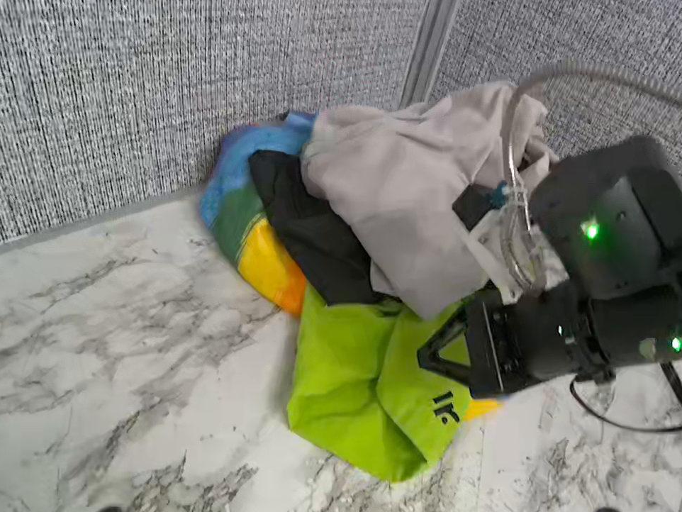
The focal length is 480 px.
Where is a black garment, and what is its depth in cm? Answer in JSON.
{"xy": [317, 237], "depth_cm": 49.7}
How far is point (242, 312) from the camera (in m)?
0.491
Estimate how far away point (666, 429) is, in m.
0.524
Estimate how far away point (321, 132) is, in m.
0.535
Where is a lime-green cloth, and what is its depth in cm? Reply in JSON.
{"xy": [369, 403], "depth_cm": 44.2}
